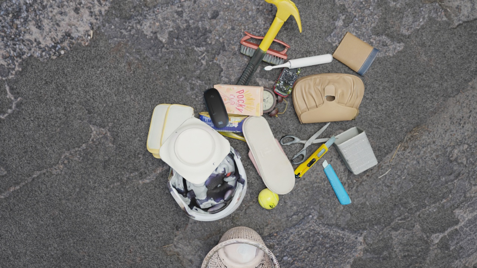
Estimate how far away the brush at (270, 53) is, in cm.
101.4
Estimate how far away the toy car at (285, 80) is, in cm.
101.8
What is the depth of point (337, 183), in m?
1.082
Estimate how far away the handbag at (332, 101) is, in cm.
101.2
